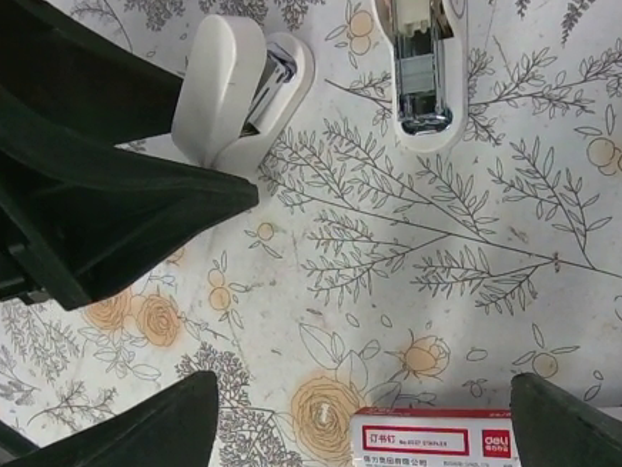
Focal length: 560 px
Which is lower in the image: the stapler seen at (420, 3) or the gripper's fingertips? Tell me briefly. In the image, the gripper's fingertips appear lower than the stapler seen at (420, 3).
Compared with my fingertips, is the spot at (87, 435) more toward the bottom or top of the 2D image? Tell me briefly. The spot at (87, 435) is nearer the bottom of the 2D image than the fingertips.
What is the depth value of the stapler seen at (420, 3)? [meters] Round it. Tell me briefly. Approximately 0.19m.
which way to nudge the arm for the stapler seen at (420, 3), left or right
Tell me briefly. Looks like right.
